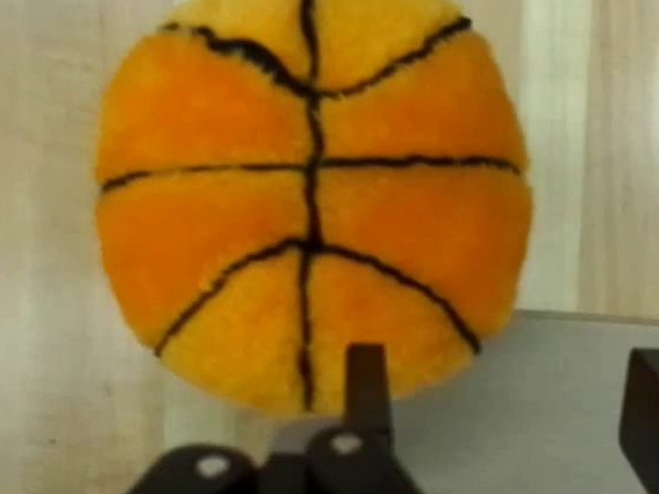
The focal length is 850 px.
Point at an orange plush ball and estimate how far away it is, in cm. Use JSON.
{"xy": [315, 203], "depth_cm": 21.7}
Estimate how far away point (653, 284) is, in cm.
32.9
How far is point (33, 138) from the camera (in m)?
0.31
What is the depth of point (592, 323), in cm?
32.6
